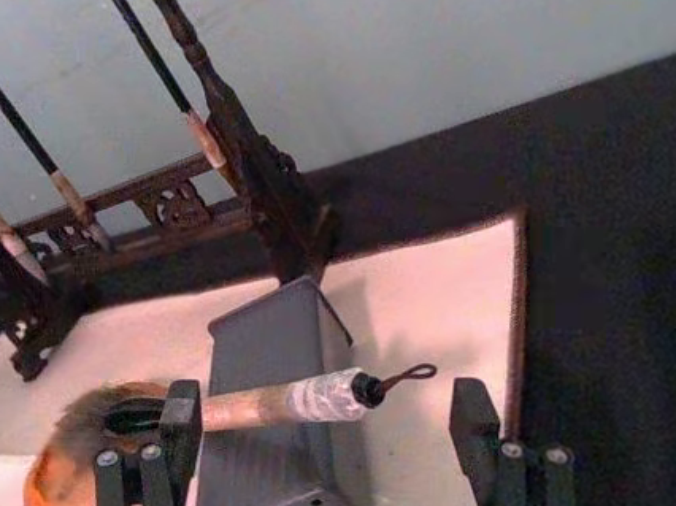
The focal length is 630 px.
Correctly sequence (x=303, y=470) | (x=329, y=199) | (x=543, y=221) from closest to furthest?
1. (x=303, y=470)
2. (x=543, y=221)
3. (x=329, y=199)

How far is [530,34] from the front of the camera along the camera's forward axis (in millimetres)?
448

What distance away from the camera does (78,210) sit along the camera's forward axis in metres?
0.42

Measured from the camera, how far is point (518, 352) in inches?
11.19

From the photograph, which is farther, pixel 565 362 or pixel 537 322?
pixel 537 322

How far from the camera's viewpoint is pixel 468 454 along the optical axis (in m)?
0.15

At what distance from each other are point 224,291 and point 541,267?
230 mm

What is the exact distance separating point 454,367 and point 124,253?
25.9 centimetres

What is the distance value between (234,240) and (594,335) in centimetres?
31.4

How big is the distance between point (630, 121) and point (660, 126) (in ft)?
0.07

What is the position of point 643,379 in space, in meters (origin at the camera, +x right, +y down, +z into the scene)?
(0.117, 0.048, 0.252)

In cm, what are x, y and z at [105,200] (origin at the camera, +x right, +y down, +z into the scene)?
(-16.1, -3.6, 42.1)

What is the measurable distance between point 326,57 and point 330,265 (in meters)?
0.18

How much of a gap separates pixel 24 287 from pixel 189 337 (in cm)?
16.5

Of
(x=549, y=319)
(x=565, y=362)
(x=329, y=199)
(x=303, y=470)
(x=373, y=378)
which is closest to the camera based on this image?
(x=373, y=378)

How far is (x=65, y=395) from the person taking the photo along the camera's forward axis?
44.9 cm

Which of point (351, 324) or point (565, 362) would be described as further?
point (351, 324)

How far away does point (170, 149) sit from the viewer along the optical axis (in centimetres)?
59.3

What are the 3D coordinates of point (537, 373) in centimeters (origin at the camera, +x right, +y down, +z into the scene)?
(8.5, 5.1, 27.8)

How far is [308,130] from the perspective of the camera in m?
0.54

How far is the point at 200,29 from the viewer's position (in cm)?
50.4

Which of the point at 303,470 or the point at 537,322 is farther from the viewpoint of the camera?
the point at 537,322

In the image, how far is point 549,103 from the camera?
0.45 metres
